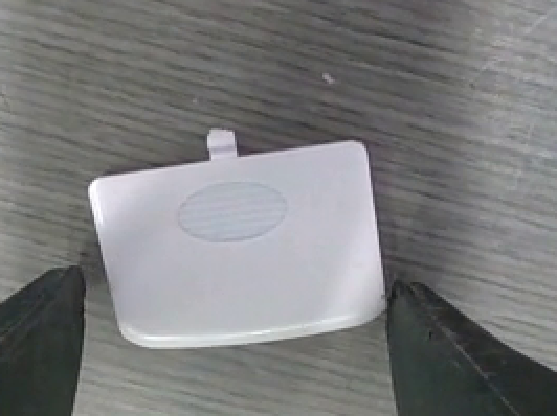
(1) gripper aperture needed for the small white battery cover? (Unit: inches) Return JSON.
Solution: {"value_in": 1.9}
